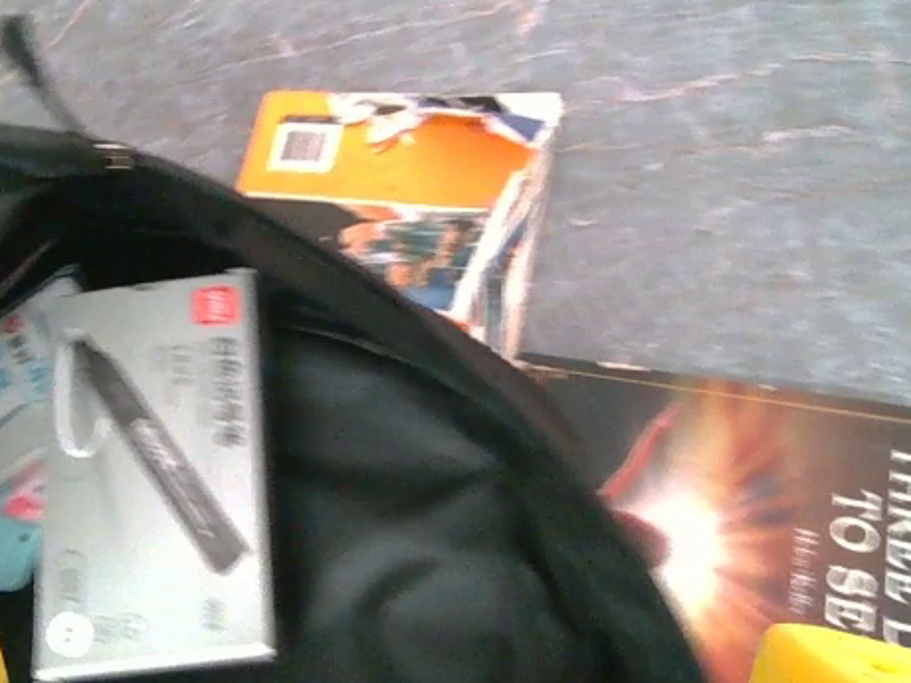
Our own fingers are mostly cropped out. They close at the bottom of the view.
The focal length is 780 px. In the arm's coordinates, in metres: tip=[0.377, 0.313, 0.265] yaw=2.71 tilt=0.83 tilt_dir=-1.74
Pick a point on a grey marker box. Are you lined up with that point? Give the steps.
Grey marker box: at (153, 575)
Spot straight below the gripper: (533, 647)
Offset right in the image ≈ -0.126 m
Offset up in the image ≈ 0.026 m
Image right, in the arm's axes = (cos(yaw), sin(yaw)) = (cos(2.71), sin(2.71)) = (-0.908, 0.418)
Image up, in the arm's axes = (-sin(yaw), cos(yaw)) = (-0.418, -0.908)
Move = offset right × image right + offset up × image up = -0.126 × (-0.908, 0.418) + 0.026 × (-0.418, -0.908) = (0.104, -0.076) m
New position = tip + move = (0.377, 0.313) + (0.104, -0.076) = (0.481, 0.237) m
Distance to move = √(0.104² + (-0.076)²) = 0.129 m
Lined up (within 0.02 m)? 0.129 ≥ 0.02, so no
